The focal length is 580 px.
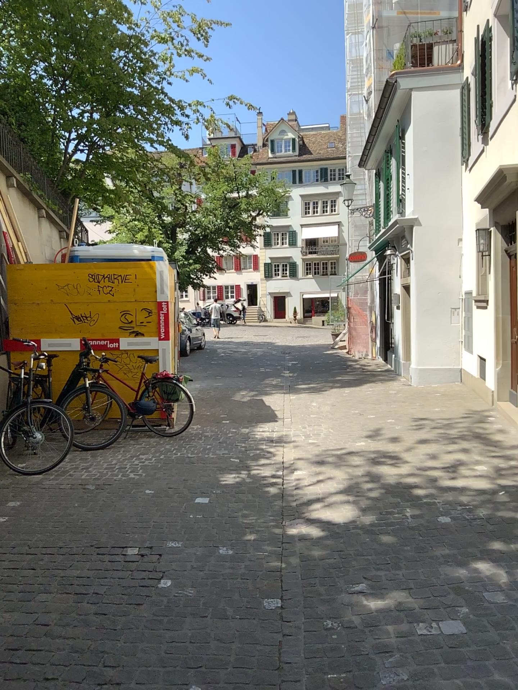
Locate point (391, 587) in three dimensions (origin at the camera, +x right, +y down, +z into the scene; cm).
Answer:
(70, 130, 308)

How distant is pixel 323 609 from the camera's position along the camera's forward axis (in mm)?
2934

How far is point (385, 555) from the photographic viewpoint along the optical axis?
11.4 feet

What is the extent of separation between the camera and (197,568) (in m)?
3.42

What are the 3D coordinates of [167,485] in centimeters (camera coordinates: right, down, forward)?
(-79, 121, 492)

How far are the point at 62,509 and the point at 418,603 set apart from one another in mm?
2710

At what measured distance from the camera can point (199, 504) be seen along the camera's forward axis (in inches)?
177

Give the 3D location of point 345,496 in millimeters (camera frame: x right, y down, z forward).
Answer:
(670, 1204, 4547)

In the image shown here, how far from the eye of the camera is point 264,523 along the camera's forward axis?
4.12m

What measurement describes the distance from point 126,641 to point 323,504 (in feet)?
6.74

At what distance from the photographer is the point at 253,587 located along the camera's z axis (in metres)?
3.19

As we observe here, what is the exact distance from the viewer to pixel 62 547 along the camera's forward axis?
12.2 ft

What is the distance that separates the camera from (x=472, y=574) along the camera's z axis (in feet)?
10.4

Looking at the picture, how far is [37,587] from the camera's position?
3186 mm
